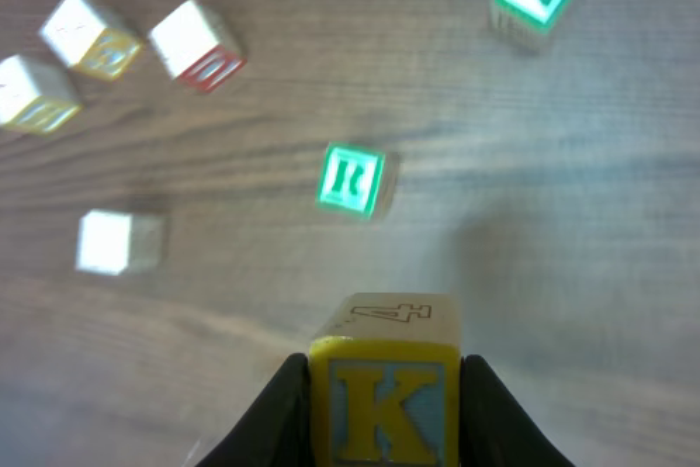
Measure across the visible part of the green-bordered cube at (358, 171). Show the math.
Real size ≈ 3.2 cm
Edge pixels: (349, 212), (364, 148)
Size in the image = √((364 - 349)² + (212 - 148)²) = 66 px
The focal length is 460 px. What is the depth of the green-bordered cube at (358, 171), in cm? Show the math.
Distance = focal length · real size / size in the image = 460 · 3.2 / 66 = 22.3 cm
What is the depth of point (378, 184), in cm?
21.7
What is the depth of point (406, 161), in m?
0.24
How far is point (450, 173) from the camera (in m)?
0.24
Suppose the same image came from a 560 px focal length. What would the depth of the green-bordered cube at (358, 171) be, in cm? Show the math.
Distance = focal length · real size / size in the image = 560 · 3.2 / 66 = 27.2 cm
